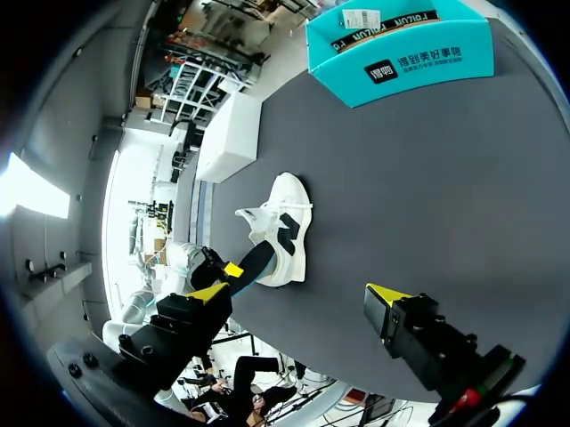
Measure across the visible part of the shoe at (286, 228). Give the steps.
Actual size ≈ 14.7 cm
Opposite edges: (251, 240), (310, 221)
Apparent size = sqrt((310 - 251)^2 + (240 - 221)^2) = 62 px
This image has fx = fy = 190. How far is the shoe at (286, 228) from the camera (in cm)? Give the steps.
Distance from the camera = focal length * actual size / apparent size = 190 * 14.7 / 62 = 45.0 cm
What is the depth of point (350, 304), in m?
0.362
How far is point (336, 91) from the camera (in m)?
0.336
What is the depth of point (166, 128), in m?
3.659
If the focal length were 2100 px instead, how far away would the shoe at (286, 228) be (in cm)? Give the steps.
Distance from the camera = focal length * actual size / apparent size = 2100 * 14.7 / 62 = 497.9 cm
